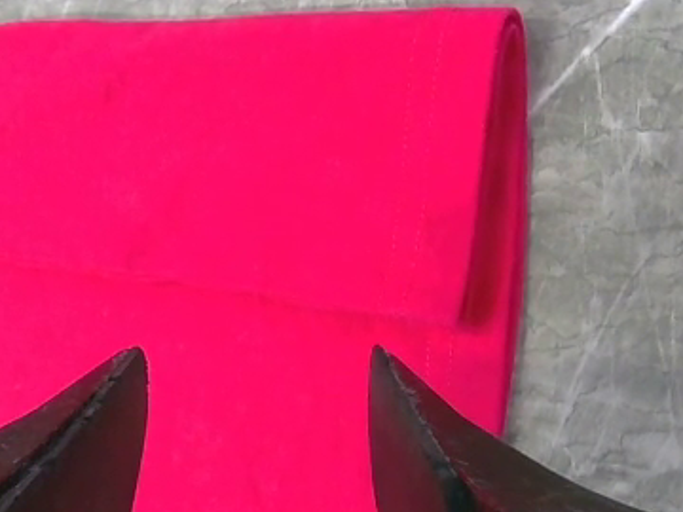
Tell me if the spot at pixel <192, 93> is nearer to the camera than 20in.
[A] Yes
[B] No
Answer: A
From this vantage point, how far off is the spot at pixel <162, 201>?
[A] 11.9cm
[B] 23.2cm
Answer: B
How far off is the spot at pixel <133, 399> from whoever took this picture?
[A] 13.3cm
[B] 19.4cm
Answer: A
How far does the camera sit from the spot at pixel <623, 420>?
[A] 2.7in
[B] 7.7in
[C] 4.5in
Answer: B
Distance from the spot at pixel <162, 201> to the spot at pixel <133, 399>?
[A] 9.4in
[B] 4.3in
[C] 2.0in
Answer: B
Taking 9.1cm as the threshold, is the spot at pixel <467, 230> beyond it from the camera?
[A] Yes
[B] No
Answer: A
